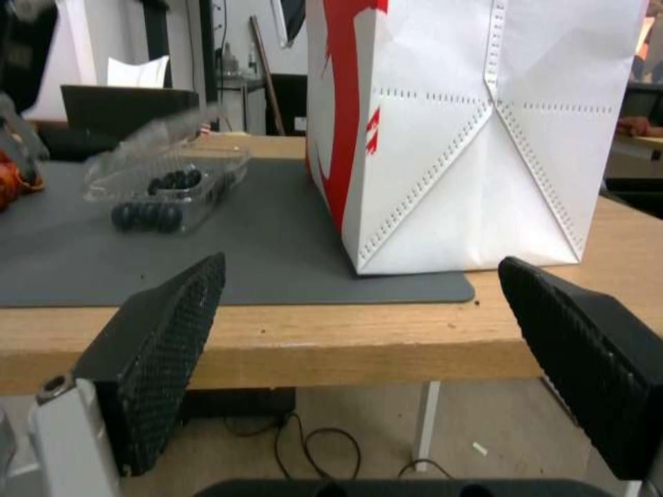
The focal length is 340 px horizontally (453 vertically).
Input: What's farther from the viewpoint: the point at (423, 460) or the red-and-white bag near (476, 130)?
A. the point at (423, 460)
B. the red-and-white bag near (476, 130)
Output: A
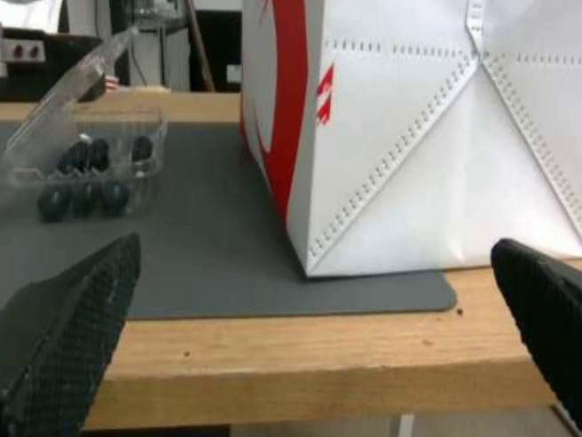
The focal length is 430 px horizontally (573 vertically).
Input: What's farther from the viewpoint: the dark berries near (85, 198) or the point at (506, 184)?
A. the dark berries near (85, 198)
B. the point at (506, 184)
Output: A
